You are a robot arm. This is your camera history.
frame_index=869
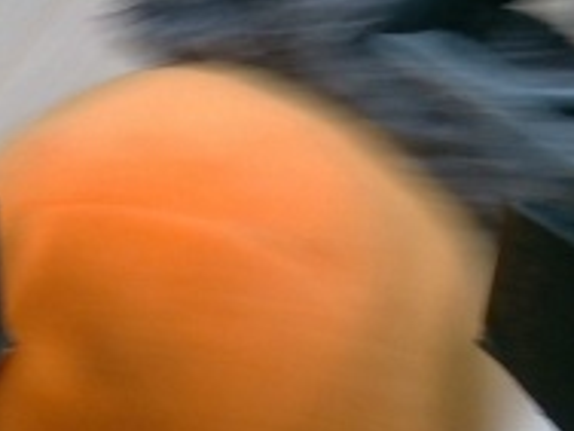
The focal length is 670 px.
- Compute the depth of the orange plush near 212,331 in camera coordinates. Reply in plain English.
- 0.089m.
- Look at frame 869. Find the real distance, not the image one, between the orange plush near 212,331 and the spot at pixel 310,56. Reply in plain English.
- Roughly 0.080m.
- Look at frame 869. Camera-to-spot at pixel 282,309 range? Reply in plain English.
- 0.092m, roughly.
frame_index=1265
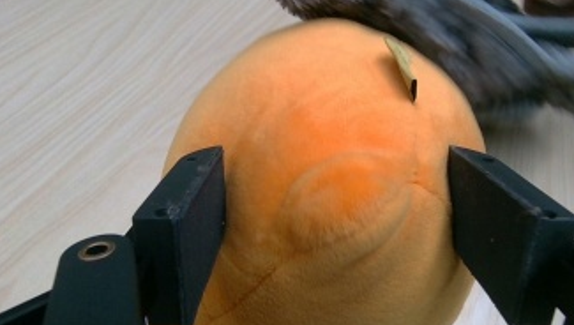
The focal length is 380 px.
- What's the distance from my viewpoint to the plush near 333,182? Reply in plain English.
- That's 0.098m.
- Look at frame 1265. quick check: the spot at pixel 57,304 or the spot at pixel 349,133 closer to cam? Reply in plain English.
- Should be the spot at pixel 57,304.
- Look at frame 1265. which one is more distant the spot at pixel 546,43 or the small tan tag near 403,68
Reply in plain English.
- Probably the spot at pixel 546,43.
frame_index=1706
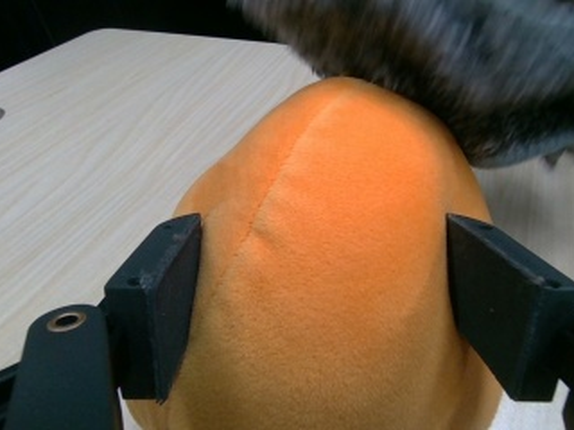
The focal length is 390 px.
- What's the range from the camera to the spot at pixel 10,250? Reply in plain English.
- The spot at pixel 10,250 sits about 0.236m away.
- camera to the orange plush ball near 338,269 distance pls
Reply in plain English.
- Estimated at 0.080m.
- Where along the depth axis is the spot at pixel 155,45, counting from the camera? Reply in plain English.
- That's 0.484m.
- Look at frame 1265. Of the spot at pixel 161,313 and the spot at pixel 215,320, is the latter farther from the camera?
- yes
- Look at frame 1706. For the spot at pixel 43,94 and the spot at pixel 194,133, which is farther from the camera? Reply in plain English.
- The spot at pixel 43,94, it's more distant.
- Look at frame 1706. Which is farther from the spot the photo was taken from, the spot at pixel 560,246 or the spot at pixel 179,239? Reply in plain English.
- The more distant is the spot at pixel 560,246.
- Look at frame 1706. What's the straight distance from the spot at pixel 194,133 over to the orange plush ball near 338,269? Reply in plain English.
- It comes to 0.270m.
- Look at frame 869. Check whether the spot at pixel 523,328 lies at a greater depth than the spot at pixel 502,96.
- no
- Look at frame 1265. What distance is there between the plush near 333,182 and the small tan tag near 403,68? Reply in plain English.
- Estimated: 0.035m.
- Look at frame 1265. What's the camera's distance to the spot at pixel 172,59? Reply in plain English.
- It's about 0.292m away.
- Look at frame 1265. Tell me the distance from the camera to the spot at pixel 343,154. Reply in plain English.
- It's about 0.101m away.
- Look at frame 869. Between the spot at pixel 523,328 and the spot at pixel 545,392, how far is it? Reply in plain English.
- Estimated: 0.009m.
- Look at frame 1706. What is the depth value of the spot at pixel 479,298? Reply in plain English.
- 0.080m or so.
